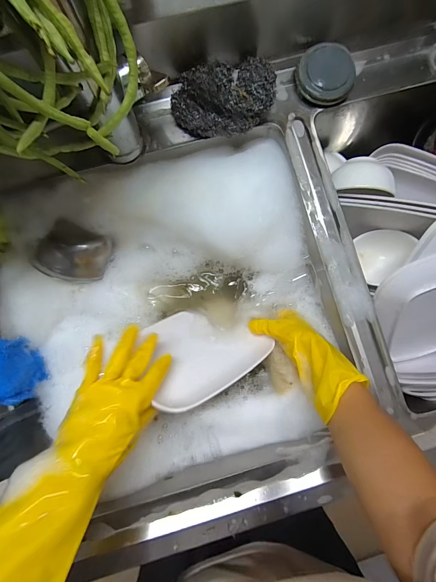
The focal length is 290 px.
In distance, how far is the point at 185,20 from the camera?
371 mm

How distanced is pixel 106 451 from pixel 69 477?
0.038 m

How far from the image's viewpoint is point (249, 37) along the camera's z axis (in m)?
0.411

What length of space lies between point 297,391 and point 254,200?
11.35 inches

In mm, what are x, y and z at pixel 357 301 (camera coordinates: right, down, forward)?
(191, 15, 402)

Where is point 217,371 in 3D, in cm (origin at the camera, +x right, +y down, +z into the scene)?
(-0.1, 11.9, 43.2)

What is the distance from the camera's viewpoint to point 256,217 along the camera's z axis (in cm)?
42.2

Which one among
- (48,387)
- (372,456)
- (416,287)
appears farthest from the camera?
(48,387)

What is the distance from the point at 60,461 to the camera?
0.962 ft

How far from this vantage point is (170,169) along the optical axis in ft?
1.422

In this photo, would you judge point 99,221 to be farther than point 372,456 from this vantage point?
Yes

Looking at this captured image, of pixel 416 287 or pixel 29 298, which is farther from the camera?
pixel 29 298

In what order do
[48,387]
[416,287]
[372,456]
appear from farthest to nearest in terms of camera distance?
[48,387], [416,287], [372,456]

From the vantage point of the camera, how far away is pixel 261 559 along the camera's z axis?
14.56 inches

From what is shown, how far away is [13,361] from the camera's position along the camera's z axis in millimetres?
383

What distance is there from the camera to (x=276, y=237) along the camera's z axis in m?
0.440

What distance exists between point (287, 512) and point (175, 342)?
0.876 feet

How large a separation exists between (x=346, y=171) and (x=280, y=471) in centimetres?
44.6

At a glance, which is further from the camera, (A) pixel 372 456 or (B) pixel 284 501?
(B) pixel 284 501

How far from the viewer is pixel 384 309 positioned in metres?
0.398

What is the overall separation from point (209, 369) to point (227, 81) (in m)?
0.391

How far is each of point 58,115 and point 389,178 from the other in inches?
17.12

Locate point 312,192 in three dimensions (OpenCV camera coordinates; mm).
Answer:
(133, -139, 414)
